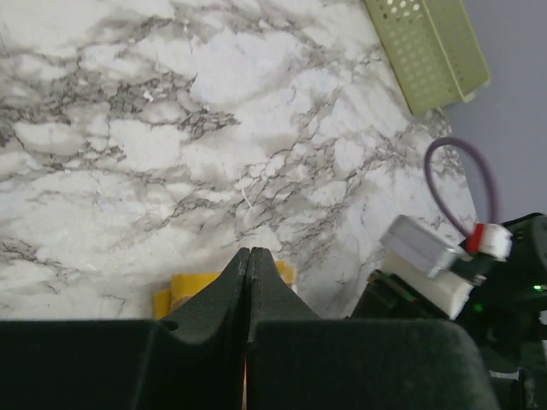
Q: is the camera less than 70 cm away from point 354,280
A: Yes.
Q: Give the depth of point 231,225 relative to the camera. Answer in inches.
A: About 12.7 in.
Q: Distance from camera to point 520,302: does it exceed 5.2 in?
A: Yes.
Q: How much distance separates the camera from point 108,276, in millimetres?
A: About 244 mm.
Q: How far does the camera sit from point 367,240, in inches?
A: About 18.0 in.
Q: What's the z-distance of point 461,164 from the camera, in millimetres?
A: About 739 mm.
